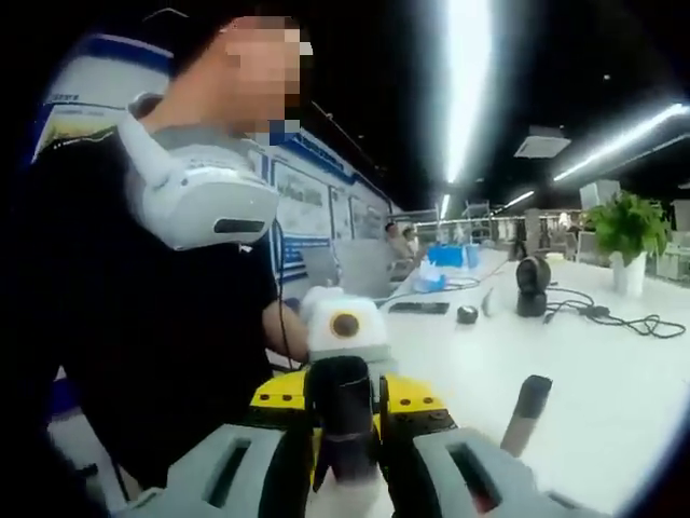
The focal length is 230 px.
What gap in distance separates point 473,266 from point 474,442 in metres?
1.369

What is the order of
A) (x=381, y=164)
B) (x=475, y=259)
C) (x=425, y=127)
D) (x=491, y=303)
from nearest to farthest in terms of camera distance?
(x=491, y=303) < (x=475, y=259) < (x=425, y=127) < (x=381, y=164)

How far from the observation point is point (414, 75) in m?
1.675

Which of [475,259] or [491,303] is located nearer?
[491,303]

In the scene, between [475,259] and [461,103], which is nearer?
[475,259]

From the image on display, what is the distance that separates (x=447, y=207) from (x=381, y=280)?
13.871 feet

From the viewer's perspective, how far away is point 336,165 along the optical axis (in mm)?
2978

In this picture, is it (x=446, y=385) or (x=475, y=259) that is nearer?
(x=446, y=385)

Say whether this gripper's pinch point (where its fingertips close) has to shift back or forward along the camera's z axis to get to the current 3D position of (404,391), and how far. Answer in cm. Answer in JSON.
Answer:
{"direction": "back", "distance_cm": 4.5}

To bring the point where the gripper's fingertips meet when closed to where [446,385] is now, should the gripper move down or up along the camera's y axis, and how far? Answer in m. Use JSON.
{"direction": "down", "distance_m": 0.101}

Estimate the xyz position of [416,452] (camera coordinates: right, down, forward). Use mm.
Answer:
(17, 53, 47)

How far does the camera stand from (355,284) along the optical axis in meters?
1.306

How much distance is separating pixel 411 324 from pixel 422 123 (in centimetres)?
307.7

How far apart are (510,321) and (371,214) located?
4012 mm

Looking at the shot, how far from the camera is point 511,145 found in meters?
2.711

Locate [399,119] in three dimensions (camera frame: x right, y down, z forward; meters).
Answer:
(0.590, -1.981, 2.575)

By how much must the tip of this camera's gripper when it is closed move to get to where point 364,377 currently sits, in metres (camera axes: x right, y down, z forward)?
(-0.007, -0.006, -0.034)

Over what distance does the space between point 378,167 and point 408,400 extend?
4629 mm

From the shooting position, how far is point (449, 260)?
4.456ft

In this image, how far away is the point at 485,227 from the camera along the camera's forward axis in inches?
179.41

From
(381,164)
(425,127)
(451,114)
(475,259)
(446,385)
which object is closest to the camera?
(446,385)

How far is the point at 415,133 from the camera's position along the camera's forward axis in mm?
2890

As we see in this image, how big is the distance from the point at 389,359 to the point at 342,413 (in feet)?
0.439

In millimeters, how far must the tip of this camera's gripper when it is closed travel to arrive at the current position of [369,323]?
81

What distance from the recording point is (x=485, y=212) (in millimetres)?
4537

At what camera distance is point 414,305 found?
65.8cm

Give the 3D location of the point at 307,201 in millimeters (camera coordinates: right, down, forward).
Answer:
(-497, -679, 2280)
